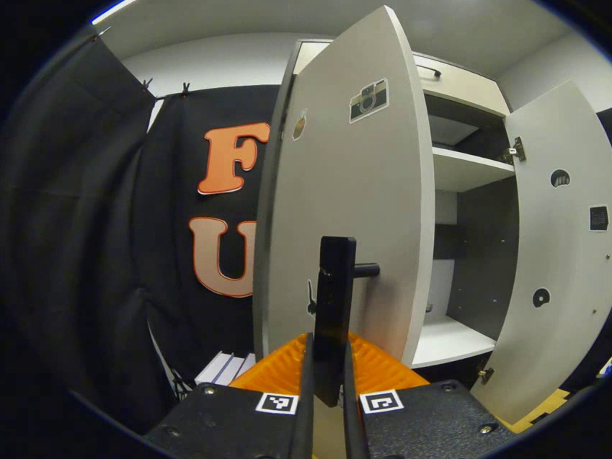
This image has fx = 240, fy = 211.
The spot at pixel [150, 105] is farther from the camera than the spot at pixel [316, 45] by 0.399 meters.
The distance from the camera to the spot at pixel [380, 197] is 0.139 meters.
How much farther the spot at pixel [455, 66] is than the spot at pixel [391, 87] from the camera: 0.202 meters.
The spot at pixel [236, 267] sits 0.816 meters from the camera.
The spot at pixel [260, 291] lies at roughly 0.327 meters from the camera.
